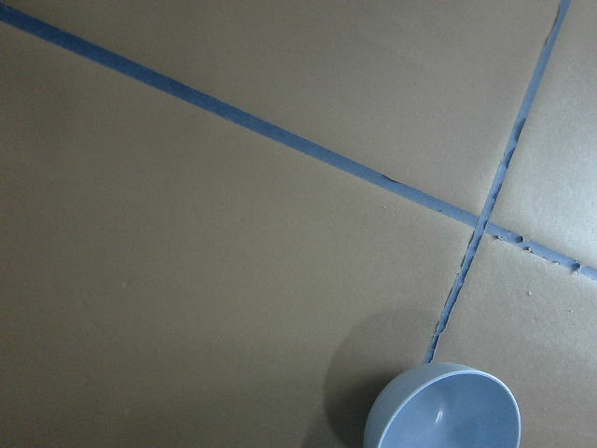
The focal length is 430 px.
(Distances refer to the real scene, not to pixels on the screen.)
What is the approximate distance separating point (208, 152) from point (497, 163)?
0.246 meters

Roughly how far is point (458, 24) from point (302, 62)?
13.6 centimetres

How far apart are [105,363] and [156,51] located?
0.700ft

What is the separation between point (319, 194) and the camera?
330 mm

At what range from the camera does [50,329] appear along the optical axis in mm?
287

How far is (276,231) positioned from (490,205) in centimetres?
19.3

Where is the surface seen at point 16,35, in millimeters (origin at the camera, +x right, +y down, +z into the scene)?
(-169, -114, 258)

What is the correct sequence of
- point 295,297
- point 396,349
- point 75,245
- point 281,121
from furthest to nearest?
1. point 396,349
2. point 295,297
3. point 281,121
4. point 75,245

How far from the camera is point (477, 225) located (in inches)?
14.88

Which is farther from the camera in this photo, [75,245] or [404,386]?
[404,386]

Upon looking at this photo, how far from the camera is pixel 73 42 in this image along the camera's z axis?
10.53 inches

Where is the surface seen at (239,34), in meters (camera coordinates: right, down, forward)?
(-0.041, -0.131, 0.296)

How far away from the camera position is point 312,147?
0.323 m

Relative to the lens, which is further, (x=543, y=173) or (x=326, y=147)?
(x=543, y=173)

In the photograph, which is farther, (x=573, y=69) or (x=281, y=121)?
(x=573, y=69)

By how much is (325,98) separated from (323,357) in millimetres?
203

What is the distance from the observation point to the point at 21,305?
28.0 cm

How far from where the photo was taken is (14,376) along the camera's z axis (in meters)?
0.284

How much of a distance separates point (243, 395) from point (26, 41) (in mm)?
281

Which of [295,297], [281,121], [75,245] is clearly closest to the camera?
[75,245]

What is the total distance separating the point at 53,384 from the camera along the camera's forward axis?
292 millimetres

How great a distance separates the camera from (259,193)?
316 millimetres

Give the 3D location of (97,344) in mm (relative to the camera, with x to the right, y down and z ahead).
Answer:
(-138, 81, 297)
